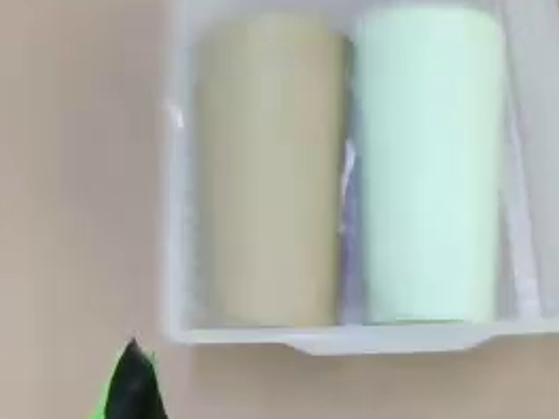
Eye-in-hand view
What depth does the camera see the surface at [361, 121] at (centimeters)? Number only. 39.0
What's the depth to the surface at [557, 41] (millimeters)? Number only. 385
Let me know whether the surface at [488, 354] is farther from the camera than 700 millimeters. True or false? false
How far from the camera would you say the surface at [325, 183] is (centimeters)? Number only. 38.4
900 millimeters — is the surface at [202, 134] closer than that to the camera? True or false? true
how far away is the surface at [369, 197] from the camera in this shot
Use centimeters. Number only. 38.5
